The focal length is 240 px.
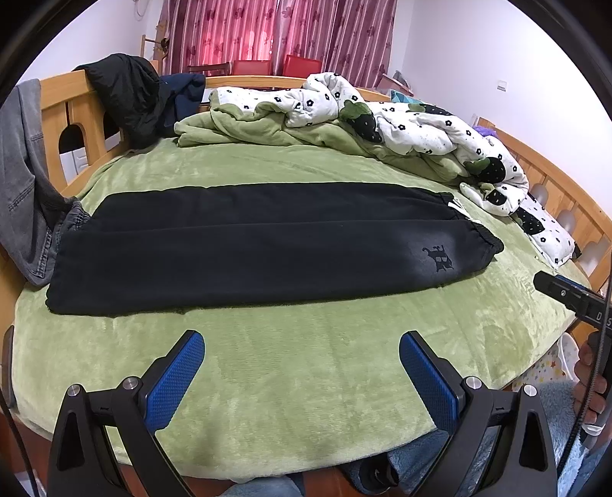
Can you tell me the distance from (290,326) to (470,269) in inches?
14.87

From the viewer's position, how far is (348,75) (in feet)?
6.549

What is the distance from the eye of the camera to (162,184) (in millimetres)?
514

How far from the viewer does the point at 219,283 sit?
0.294 metres

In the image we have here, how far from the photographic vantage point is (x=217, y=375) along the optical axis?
211 mm

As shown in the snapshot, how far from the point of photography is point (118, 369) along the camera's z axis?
180 mm

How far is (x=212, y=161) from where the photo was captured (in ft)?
2.088

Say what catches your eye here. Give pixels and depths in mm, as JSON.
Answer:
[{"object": "bed", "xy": [290, 367], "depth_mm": 234}, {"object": "white quilt", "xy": [421, 129], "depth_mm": 710}, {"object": "pants", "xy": [249, 244], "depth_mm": 346}]

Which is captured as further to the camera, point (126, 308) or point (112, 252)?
point (112, 252)

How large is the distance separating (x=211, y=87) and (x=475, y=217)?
47.08 inches

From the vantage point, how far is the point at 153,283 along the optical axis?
0.891ft

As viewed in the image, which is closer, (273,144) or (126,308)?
(126,308)

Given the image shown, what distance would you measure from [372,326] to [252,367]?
0.161 m

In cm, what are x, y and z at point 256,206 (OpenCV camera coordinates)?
(-10.0, -8.6, 46.7)

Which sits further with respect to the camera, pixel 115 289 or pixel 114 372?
pixel 115 289

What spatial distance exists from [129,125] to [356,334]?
35.87 inches

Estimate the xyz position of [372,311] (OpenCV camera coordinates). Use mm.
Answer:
(93, 86, 309)

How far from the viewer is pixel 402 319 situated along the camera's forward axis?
1.000 feet
